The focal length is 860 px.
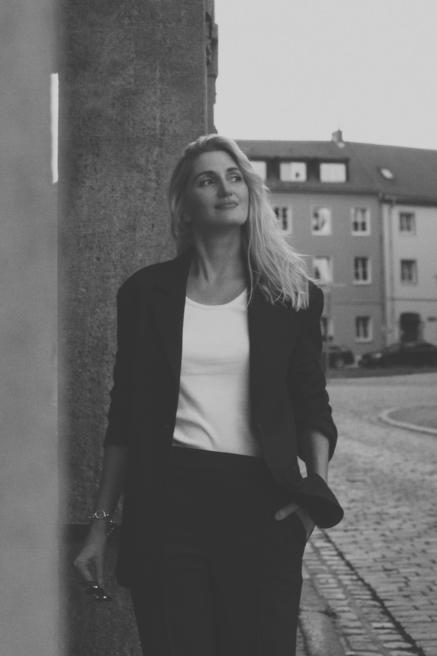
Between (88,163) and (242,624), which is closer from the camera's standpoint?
(242,624)

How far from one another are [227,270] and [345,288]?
4711 centimetres

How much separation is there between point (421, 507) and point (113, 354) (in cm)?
600

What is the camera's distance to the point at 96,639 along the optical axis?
3.03 metres

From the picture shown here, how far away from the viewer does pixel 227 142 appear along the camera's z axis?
2.16 m

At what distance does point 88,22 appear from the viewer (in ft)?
10.6

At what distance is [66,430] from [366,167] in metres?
50.2

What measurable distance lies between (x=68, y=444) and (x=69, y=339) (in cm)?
38

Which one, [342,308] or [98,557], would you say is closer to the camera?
[98,557]

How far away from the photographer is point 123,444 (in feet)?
6.70

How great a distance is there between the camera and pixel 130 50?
321 centimetres

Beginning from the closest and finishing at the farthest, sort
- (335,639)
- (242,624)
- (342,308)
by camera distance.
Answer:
(242,624) < (335,639) < (342,308)

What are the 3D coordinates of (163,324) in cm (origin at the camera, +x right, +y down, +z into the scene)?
(-13, -1, 200)

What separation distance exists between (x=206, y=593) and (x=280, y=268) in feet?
2.59

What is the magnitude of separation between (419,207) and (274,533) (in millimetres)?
50245

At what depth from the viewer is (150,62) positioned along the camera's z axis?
3207mm

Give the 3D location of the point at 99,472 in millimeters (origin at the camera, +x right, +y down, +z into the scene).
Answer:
(-419, 509, 3021)

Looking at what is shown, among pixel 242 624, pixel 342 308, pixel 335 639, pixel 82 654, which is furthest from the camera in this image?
pixel 342 308

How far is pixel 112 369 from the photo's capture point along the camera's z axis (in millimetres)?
3059

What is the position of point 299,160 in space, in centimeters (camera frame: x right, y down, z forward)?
(465, -959, 4909)

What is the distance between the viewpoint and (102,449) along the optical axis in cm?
306

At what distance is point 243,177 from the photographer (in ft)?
7.18

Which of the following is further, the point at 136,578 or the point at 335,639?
the point at 335,639
